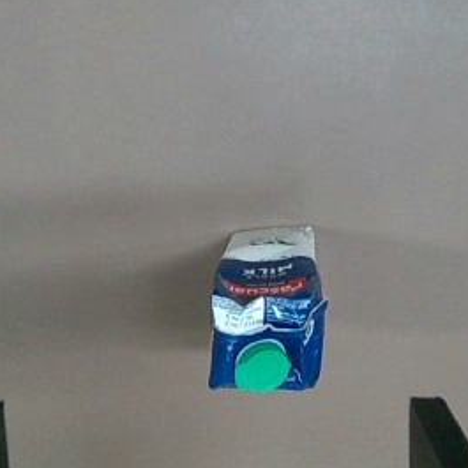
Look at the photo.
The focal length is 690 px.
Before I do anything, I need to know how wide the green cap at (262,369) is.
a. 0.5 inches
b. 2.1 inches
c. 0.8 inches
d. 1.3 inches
d.
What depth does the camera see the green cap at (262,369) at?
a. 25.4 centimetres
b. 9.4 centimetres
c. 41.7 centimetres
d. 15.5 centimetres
c.
